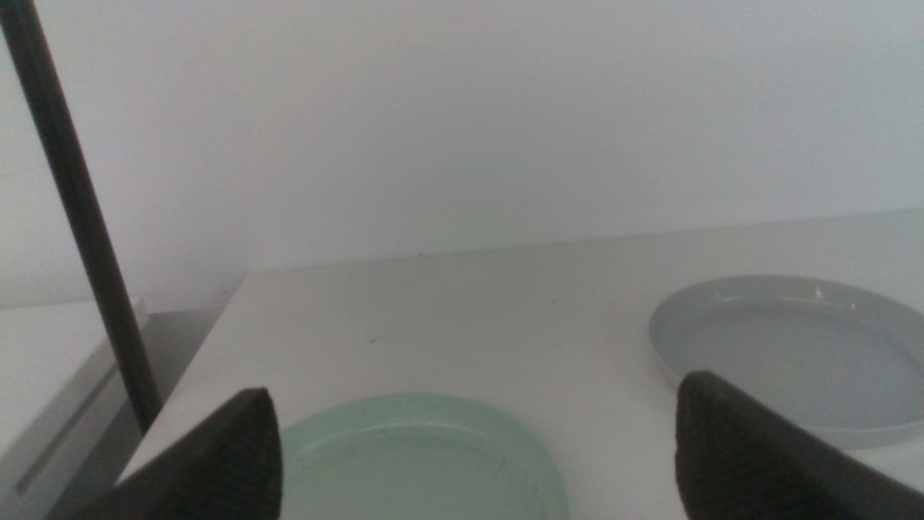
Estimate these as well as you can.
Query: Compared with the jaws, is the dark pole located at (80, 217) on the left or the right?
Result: left
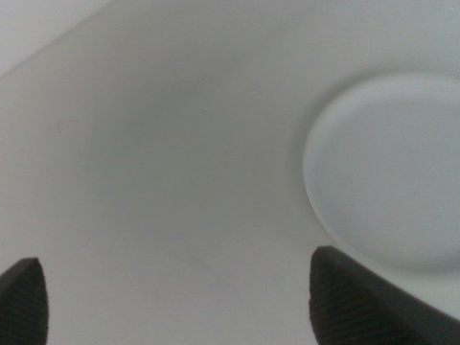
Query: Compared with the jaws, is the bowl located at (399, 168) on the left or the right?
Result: right
